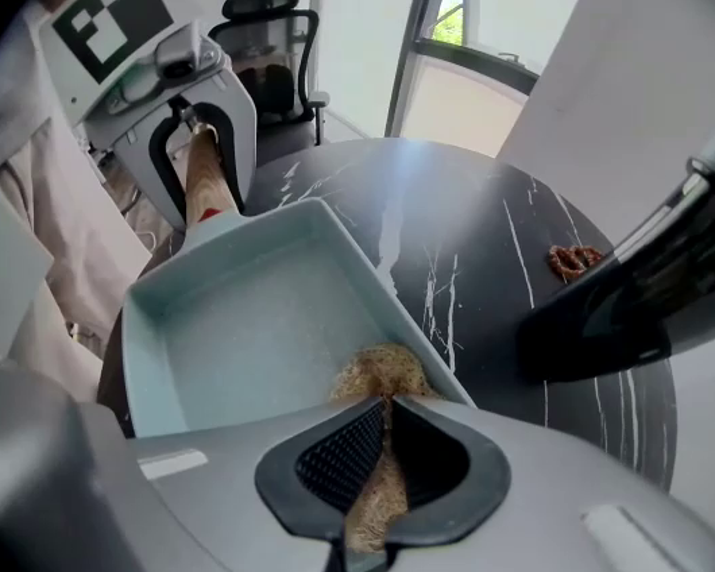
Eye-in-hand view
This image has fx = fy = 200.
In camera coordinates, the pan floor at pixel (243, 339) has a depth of 12.8 cm.
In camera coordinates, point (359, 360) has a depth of 12.7 cm.
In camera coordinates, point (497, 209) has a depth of 21.8 cm.
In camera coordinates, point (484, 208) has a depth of 21.6 cm.
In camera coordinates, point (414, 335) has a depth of 11.5 cm.
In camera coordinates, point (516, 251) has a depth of 18.4 cm.
